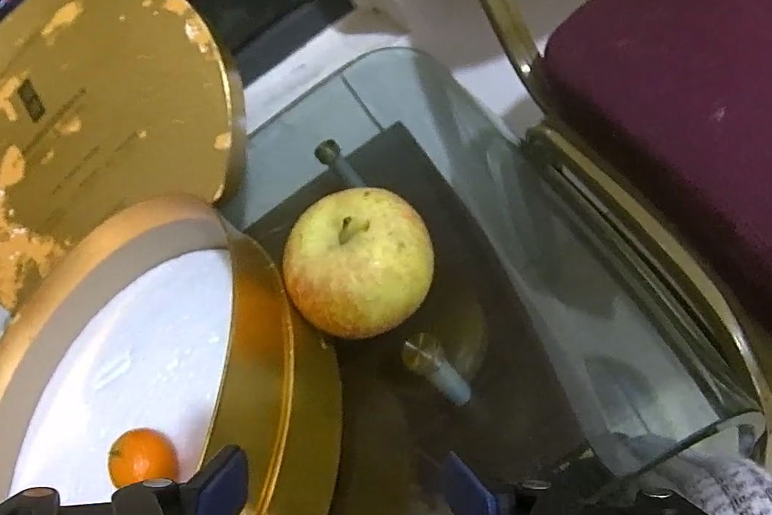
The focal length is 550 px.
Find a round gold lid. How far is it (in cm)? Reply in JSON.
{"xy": [103, 99], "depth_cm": 43.2}
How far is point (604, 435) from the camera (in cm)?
22.4
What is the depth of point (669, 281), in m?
0.268
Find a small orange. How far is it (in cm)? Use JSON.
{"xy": [140, 456], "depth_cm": 29.3}
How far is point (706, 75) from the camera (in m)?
0.259
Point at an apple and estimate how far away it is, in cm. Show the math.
Pixel: (357, 266)
Edges: (286, 287), (430, 239)
Size in pixels = √((430 − 286)² + (287 − 239)²) = 152 px
Real size ≈ 7.5 cm
Depth = focal length × real size / size in pixels = 550 × 7.5 / 152 = 27.1 cm
